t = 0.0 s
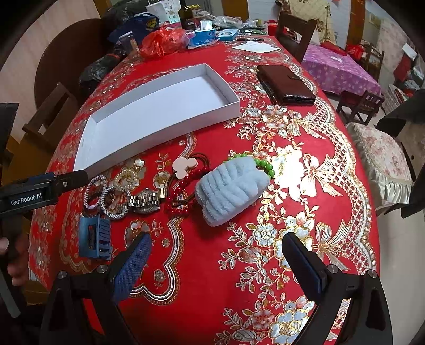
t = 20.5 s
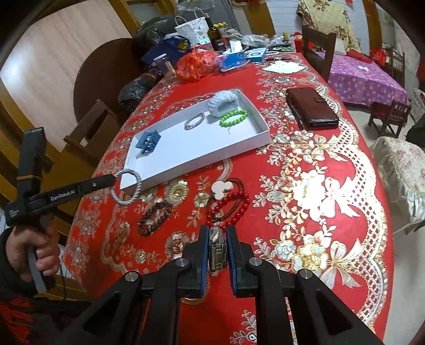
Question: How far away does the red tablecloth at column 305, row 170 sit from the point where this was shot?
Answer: About 24.0 centimeters from the camera.

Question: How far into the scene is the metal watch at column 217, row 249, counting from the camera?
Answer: That's 9.5 centimeters.

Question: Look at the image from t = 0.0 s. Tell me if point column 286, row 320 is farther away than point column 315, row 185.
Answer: no

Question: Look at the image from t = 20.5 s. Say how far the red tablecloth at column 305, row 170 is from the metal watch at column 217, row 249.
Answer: My estimate is 21.9 centimeters.

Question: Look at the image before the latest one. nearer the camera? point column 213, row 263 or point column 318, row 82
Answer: Point column 213, row 263, I think.

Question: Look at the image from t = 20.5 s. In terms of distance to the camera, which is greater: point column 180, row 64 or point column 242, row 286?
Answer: Looks like point column 180, row 64.

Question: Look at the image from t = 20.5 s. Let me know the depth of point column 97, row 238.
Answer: Close to 32.6 centimeters.

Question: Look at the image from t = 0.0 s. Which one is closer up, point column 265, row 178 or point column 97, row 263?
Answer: Pretty sure it's point column 265, row 178.

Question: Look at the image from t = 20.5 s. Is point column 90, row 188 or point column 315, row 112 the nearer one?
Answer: That's point column 90, row 188.

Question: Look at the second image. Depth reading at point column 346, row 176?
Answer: 20.6 centimeters.

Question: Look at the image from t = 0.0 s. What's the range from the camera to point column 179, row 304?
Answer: Approximately 15.6 centimeters.

